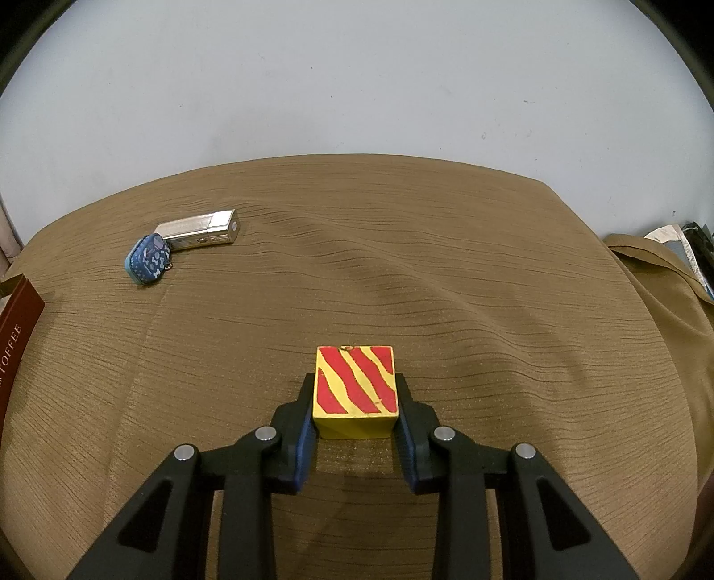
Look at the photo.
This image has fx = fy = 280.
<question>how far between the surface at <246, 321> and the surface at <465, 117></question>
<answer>about 39 centimeters</answer>
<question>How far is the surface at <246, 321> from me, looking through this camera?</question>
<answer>about 16 centimeters</answer>
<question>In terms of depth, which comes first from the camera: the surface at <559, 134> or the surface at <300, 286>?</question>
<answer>the surface at <300, 286></answer>
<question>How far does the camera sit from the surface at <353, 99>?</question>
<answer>about 31 centimeters</answer>
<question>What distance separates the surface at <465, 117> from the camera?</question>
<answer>about 31 centimeters</answer>
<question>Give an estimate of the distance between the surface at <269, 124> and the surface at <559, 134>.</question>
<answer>about 47 centimeters</answer>
